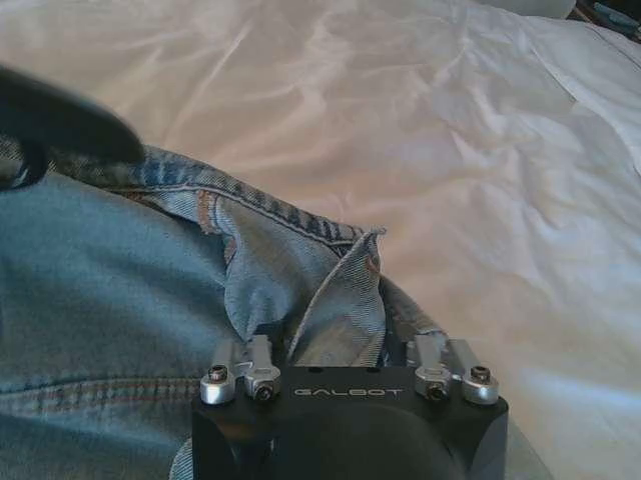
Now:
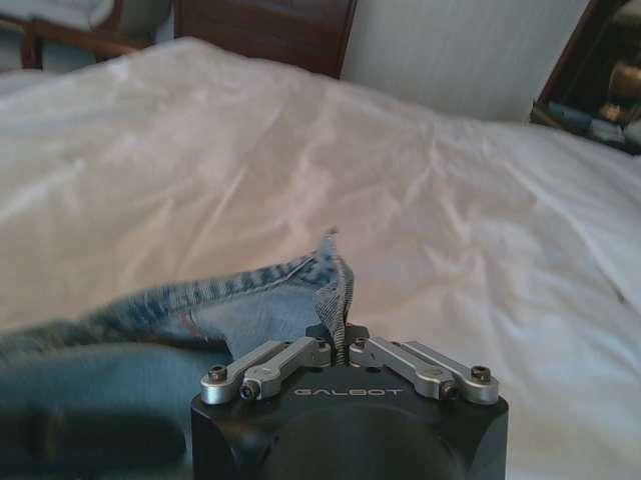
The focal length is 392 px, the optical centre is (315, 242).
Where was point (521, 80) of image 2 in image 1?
out of view
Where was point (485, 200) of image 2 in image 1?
[520, 95]
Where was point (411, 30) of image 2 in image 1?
out of view
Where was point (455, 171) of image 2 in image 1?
[488, 62]
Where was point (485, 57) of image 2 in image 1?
out of view
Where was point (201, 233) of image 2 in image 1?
[197, 90]
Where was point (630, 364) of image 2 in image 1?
out of view
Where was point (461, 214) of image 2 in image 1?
[494, 106]
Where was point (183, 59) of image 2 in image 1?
out of view
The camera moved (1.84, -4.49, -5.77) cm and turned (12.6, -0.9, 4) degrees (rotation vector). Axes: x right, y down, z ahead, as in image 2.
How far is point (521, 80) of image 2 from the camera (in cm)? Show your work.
In image 1: out of view, so can't triangulate
Depth ≈ 290.7 cm
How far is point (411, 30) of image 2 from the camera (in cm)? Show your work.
In image 1: out of view, so can't triangulate
Depth ≈ 278.5 cm
